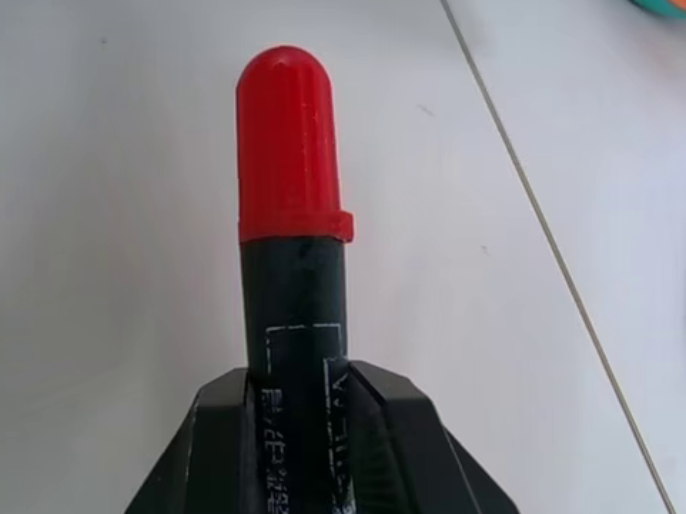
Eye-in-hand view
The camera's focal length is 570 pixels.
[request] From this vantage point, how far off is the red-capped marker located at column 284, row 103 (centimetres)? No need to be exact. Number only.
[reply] 9
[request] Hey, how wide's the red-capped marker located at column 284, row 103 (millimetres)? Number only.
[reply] 16
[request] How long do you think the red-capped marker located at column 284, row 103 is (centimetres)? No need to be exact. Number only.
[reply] 3
